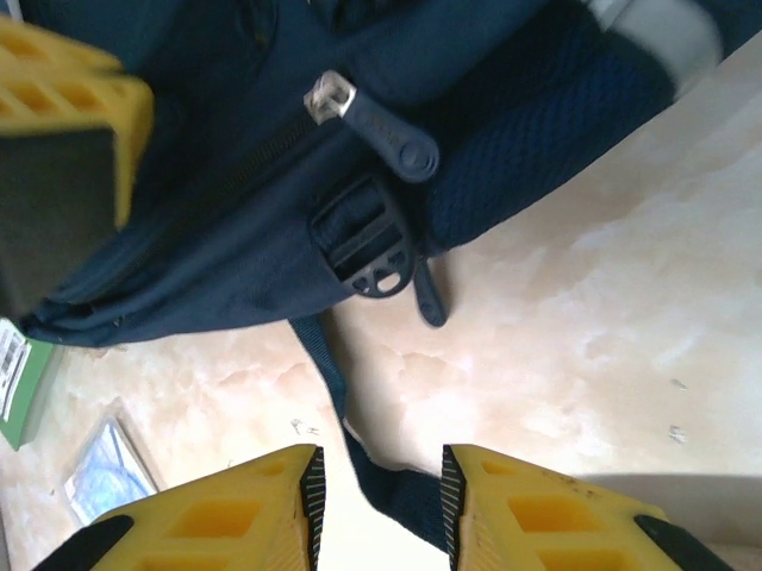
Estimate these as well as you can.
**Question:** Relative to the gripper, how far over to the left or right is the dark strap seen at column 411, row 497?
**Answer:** 1.2 centimetres right

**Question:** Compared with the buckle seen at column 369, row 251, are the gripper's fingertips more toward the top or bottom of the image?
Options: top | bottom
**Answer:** bottom

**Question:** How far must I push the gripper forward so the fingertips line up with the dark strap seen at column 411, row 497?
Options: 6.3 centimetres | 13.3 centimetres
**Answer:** 6.3 centimetres

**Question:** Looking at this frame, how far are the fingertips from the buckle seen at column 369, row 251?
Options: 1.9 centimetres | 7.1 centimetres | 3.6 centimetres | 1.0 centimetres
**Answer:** 7.1 centimetres

